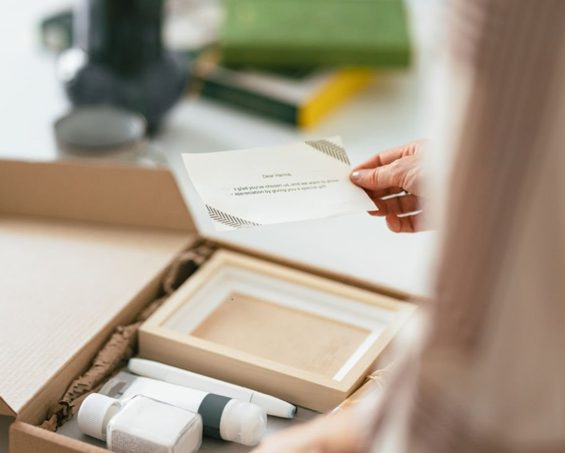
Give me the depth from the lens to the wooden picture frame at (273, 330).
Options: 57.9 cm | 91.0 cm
91.0 cm

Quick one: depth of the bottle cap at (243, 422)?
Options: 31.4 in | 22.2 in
31.4 in

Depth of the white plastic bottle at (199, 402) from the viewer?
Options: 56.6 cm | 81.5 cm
81.5 cm

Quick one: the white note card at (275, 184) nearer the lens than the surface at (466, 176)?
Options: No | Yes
No

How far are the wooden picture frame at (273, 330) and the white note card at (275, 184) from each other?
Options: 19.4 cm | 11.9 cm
11.9 cm

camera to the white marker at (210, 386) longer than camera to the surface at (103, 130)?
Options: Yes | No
No

